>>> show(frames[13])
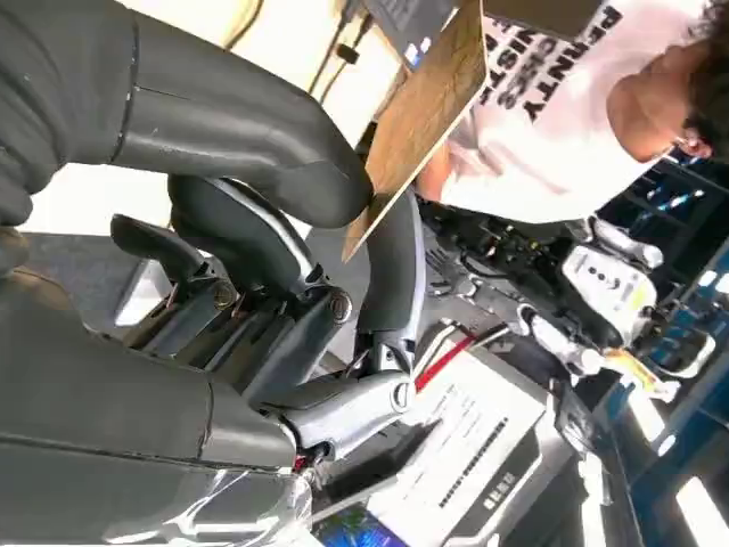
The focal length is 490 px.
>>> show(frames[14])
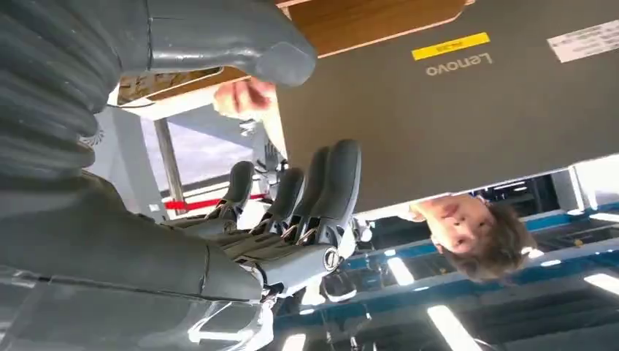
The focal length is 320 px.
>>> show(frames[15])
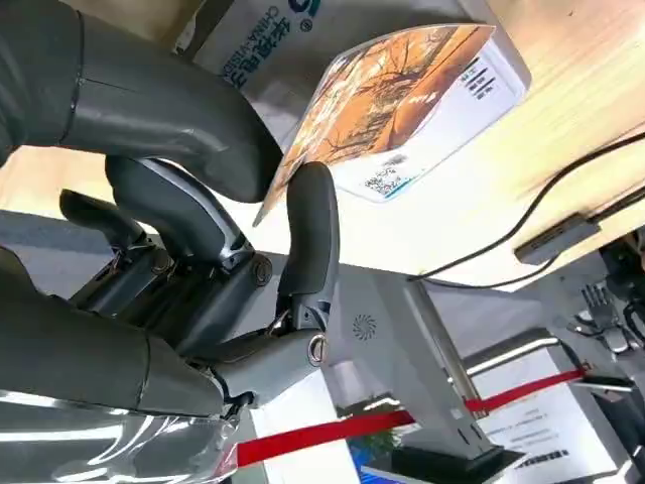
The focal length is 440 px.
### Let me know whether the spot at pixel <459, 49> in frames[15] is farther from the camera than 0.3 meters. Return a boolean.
False

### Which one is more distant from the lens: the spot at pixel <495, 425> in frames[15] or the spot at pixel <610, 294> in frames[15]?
The spot at pixel <495, 425> in frames[15].

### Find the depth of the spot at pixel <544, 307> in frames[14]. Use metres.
Approximately 3.51 meters.

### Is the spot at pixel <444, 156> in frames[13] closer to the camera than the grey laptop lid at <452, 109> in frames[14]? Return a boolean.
False

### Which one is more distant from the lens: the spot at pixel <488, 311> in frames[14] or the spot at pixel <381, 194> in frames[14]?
The spot at pixel <488, 311> in frames[14].

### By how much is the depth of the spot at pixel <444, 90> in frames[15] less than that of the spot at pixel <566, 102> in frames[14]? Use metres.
0.12 meters.

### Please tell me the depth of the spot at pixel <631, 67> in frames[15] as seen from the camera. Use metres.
Approximately 0.25 meters.

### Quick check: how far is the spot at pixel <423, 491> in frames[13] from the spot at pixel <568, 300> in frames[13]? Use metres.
Approximately 5.69 meters.

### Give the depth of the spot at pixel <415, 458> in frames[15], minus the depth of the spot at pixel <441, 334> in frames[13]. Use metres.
-5.34 meters.

